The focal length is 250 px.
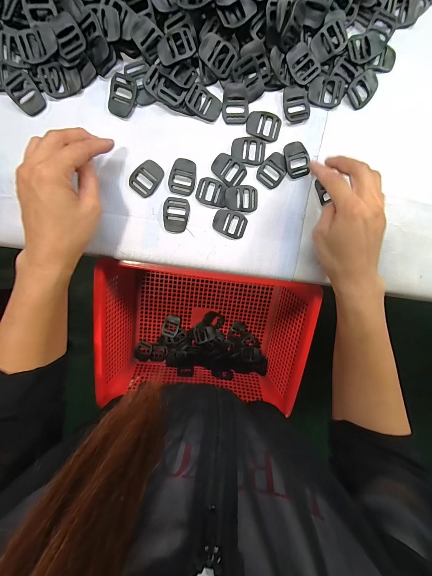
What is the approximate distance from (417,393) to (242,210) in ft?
5.78

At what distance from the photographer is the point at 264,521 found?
17.3 centimetres

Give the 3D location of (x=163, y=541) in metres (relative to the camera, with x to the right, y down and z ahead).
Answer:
(-0.032, 0.154, 0.150)

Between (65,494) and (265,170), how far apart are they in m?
0.33

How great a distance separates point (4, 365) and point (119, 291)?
0.16m

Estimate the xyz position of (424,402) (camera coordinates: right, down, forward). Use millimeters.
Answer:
(1185, 649, 1406)

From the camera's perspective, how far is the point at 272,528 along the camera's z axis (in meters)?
0.17

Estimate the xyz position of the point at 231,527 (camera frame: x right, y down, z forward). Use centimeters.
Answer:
(1.1, 15.9, 16.4)

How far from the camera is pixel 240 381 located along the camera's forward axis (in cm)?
45.0

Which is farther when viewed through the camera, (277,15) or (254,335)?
(254,335)

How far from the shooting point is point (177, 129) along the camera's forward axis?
10.94 inches

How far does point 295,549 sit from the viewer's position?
0.16 m

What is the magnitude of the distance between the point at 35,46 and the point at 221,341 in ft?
1.45

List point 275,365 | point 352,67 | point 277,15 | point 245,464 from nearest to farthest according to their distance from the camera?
1. point 245,464
2. point 277,15
3. point 352,67
4. point 275,365

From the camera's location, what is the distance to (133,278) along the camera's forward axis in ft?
1.32

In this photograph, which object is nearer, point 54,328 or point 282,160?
point 54,328

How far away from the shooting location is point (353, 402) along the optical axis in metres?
0.27

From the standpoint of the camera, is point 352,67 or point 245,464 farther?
point 352,67

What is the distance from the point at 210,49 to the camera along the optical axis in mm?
258

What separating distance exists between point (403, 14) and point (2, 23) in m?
0.43

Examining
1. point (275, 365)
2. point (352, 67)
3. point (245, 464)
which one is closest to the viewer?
point (245, 464)

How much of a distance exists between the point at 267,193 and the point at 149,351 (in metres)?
0.34

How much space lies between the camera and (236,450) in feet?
0.70
